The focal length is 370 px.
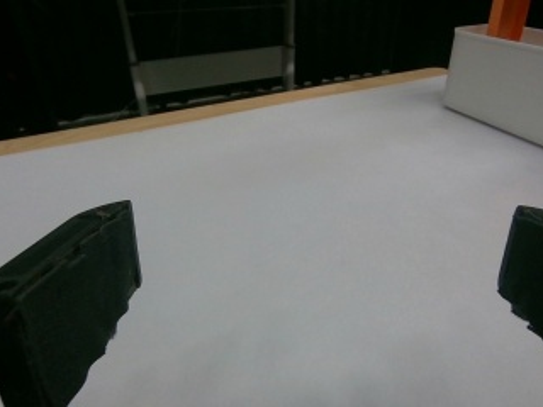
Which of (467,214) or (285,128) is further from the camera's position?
(285,128)

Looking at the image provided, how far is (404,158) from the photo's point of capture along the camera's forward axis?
36.3 cm

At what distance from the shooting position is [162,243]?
10.31 inches

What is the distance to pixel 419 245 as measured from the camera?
25.7 cm

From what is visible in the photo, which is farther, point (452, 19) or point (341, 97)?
point (452, 19)

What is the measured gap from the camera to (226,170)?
347 millimetres

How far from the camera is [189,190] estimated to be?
31.8 centimetres

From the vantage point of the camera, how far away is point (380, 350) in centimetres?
19.0

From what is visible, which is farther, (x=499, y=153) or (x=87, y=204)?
(x=499, y=153)

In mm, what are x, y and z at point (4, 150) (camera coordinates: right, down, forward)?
(-302, -61, 426)

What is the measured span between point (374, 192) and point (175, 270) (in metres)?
0.174

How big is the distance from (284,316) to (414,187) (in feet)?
0.586

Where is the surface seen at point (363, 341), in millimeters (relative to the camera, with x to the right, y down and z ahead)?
(50, 74, 195)

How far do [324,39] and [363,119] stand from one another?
2.203 metres

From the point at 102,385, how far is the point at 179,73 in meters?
1.706

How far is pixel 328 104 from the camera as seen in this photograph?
1.612ft

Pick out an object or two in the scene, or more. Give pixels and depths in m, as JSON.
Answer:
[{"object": "orange case", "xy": [509, 17], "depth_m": 0.399}, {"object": "bare white desk", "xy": [282, 221], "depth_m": 0.281}]

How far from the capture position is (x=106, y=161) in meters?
0.361
